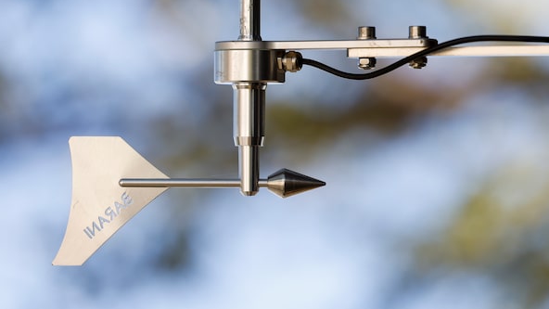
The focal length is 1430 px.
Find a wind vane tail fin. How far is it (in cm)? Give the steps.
Position in the image: (102, 194)
Endpoints: (73, 264), (124, 140)
Span in the image = sqrt((124 - 73)**2 + (264 - 140)**2) = 134 px
True span ~ 7.8 cm
Depth = focal length * true span / span in the image = 1430 * 7.8 / 134 = 83.2 cm
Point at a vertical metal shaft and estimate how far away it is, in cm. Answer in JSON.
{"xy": [249, 22], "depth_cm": 79.7}
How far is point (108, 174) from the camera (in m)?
0.84
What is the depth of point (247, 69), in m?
0.78
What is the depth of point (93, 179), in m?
0.84
